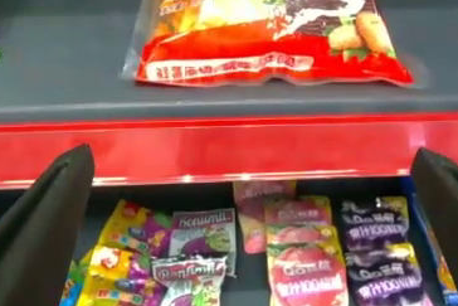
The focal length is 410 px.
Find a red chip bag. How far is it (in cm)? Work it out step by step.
Pixel: (259, 13)
Opposite edges: (140, 16), (380, 16)
Size in pixels = 380 - 140 = 240 px
True size: about 15.4 cm
Depth = focal length * true size / size in pixels = 410 * 15.4 / 240 = 26.3 cm
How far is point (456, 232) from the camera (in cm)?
10.2
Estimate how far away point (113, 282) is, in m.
0.60
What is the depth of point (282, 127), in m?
0.25
